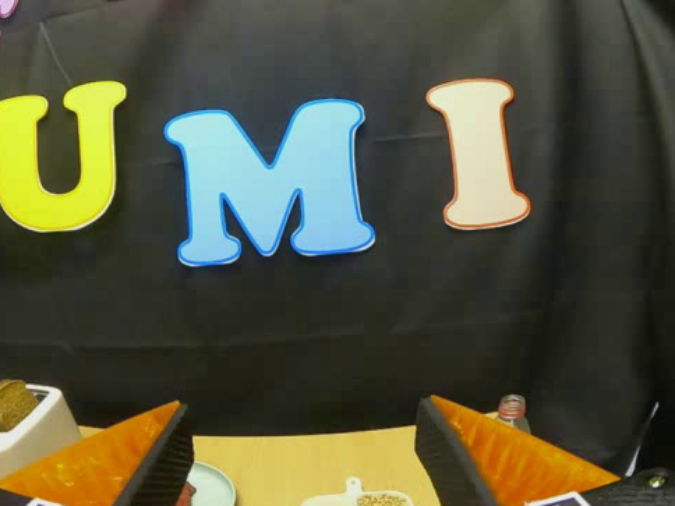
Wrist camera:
### How far is the point at [219, 294] from me, looking through this camera?
A. 686.5 cm
B. 331.7 cm
C. 160.3 cm
D. 77.4 cm
D

### Depth estimate for the wooden table @ [269, 463], please.
A. 65.0 cm
B. 104.4 cm
C. 40.4 cm
D. 167.9 cm
A

### distance from camera to the point at [240, 56]?
A. 136.3 cm
B. 71.8 cm
C. 37.9 cm
B

### Distance of the point at [664, 287] from camera < 120 cm?
A. Yes
B. No
A

### Camera distance of the point at [566, 211]?
A. 143.9 cm
B. 78.4 cm
C. 23.2 cm
D. 42.6 cm
B

### What's the distance to the point at [268, 71] from the camera position?
A. 72.7 cm
B. 47.5 cm
A

### Where along the depth axis is the point at [233, 442], counting from the camera?
A. 28.4 cm
B. 71.5 cm
C. 45.1 cm
B

### What distance separates the point at [198, 396] from the camera?
A. 80.1 cm
B. 37.7 cm
A

